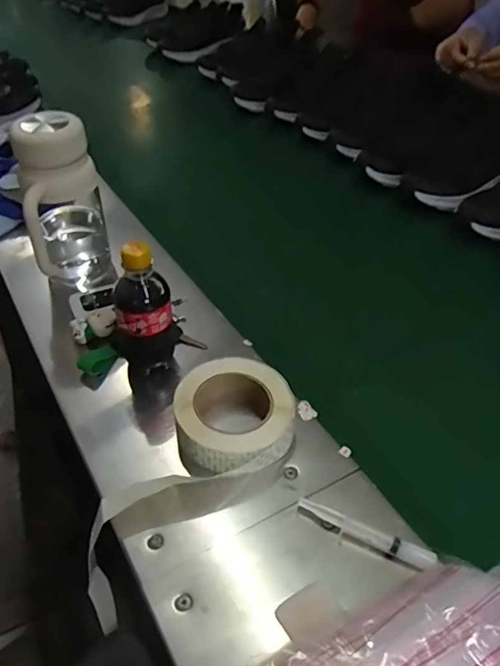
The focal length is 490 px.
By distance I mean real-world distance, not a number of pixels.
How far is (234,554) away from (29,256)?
0.562 metres

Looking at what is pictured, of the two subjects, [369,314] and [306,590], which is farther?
[369,314]

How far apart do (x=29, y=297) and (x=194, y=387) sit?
0.358 m

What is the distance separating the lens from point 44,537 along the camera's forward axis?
848mm

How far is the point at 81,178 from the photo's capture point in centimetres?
59.3

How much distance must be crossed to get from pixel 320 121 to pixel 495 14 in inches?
21.30

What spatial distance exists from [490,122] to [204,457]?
0.806 m

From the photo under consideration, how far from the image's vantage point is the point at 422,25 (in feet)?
4.667

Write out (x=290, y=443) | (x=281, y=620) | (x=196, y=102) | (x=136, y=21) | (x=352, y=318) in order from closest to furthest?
(x=281, y=620) → (x=290, y=443) → (x=352, y=318) → (x=196, y=102) → (x=136, y=21)

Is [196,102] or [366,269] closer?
[366,269]

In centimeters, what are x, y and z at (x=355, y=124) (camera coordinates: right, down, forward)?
(21.1, -42.4, 108.3)

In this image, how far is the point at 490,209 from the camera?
84.1 centimetres

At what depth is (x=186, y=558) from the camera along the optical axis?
0.414 metres

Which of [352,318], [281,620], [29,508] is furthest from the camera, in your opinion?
[29,508]

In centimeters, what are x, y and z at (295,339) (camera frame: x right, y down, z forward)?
(6.6, 1.3, 75.4)

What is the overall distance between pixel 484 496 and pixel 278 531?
271mm

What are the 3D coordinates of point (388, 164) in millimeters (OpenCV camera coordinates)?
(240, -295, 934)

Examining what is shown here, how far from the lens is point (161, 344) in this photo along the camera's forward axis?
58.5 cm

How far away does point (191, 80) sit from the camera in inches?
54.44

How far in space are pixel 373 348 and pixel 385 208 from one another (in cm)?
25.4

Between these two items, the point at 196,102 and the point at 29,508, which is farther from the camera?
the point at 196,102

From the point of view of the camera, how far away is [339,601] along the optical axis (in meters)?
0.395

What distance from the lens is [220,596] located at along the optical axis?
39.0 cm
